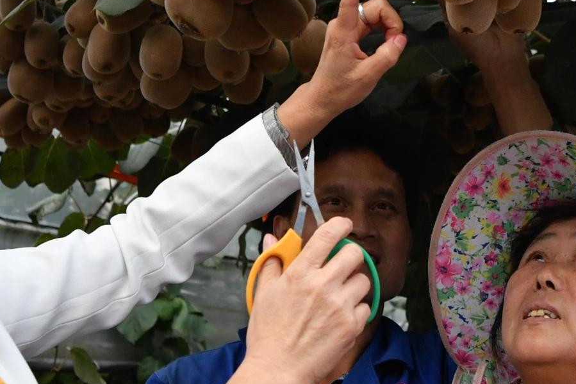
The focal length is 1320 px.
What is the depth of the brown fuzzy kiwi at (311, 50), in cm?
162.5
